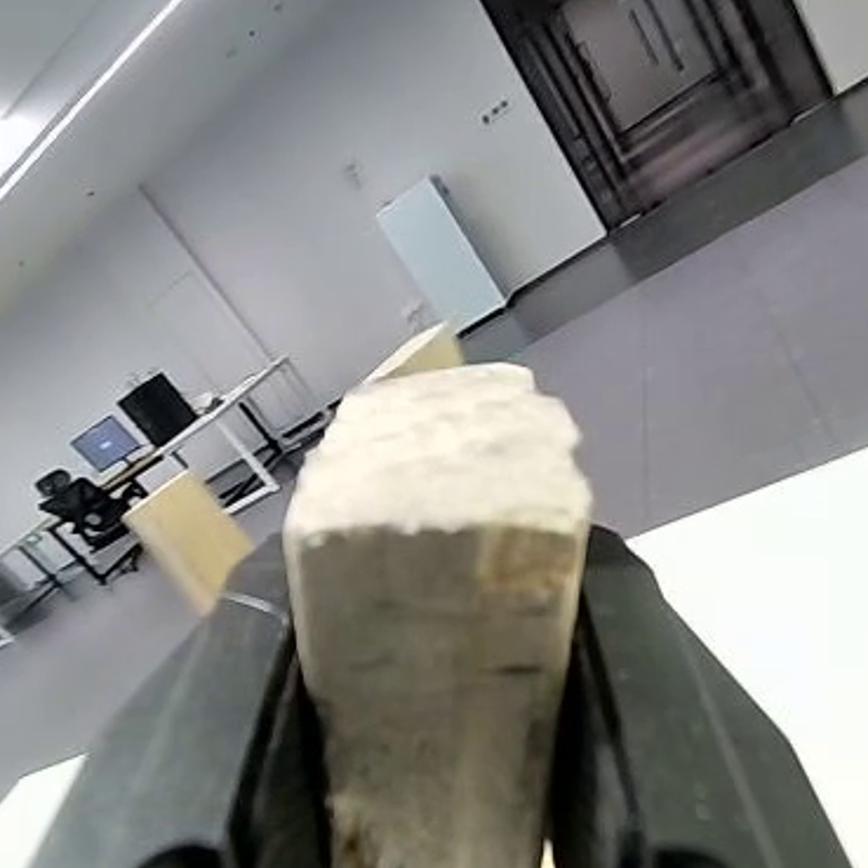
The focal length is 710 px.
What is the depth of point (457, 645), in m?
0.063
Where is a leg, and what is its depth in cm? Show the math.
Position in the image: (441, 586)
Endpoints: (304, 684), (563, 684)
Size in pixels = 563 − 304 = 259 px
Real size ≈ 2.4 cm
Depth = focal length × real size / size in pixels = 710 × 2.4 / 259 = 6.6 cm
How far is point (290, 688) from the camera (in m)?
0.064
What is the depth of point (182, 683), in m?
0.062
